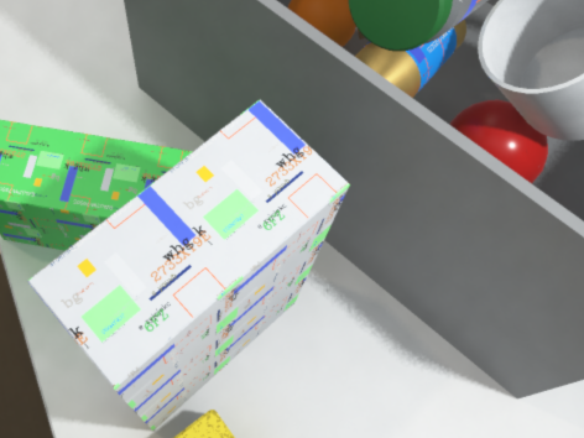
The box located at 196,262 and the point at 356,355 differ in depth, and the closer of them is the box located at 196,262.
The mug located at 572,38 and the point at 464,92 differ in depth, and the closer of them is the mug located at 572,38.
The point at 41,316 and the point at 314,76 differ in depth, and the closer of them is the point at 314,76.
